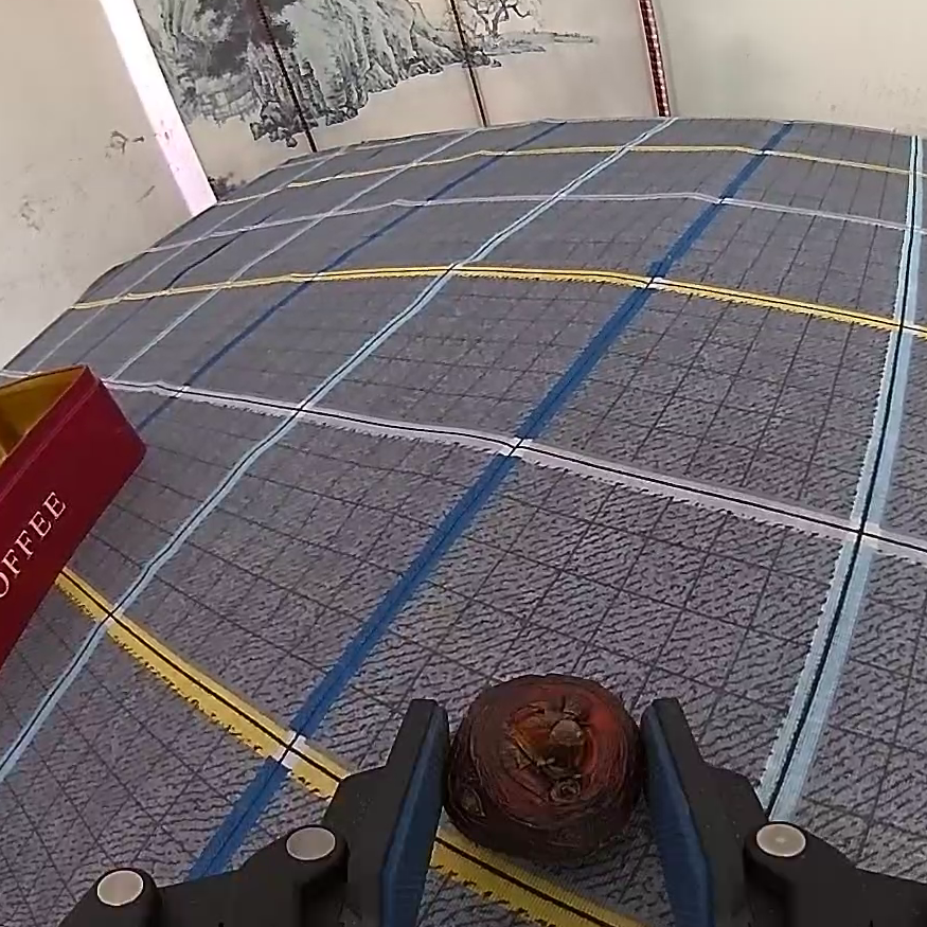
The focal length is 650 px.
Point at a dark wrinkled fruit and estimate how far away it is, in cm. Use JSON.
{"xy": [544, 766], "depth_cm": 10.6}
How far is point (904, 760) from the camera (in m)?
0.114
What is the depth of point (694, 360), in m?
0.213
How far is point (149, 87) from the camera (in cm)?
121.7
